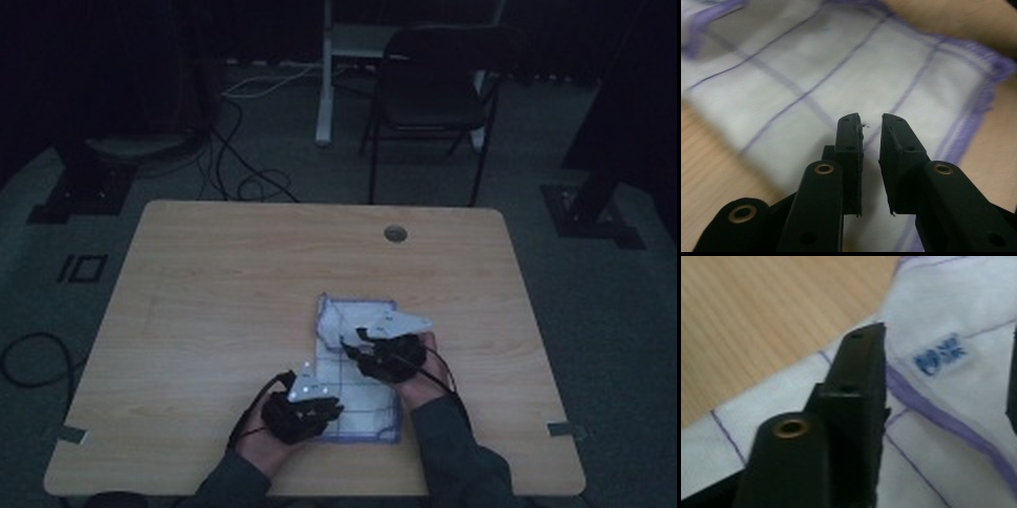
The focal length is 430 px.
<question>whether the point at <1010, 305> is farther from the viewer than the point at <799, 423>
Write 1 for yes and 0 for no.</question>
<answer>1</answer>
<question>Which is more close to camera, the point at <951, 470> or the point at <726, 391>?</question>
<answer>the point at <951, 470></answer>
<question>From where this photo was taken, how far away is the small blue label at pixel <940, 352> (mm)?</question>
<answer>179 millimeters</answer>
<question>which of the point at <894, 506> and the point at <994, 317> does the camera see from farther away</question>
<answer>the point at <994, 317></answer>
